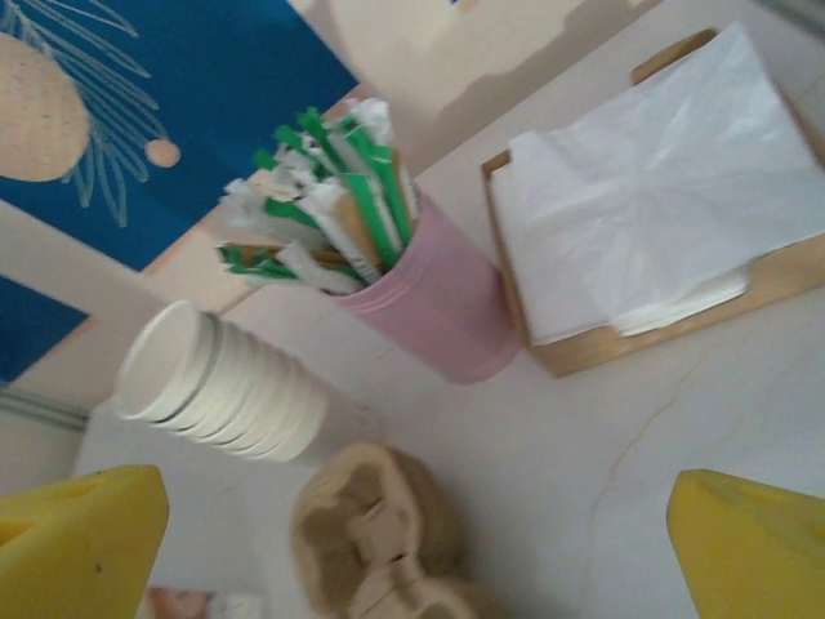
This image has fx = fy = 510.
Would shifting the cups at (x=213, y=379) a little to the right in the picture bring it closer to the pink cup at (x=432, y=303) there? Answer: Yes
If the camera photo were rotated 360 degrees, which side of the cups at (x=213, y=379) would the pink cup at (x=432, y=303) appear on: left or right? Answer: Right
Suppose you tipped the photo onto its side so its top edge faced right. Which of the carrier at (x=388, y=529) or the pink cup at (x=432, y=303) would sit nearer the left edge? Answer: The carrier
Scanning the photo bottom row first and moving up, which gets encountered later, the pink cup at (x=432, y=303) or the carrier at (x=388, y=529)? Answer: The pink cup
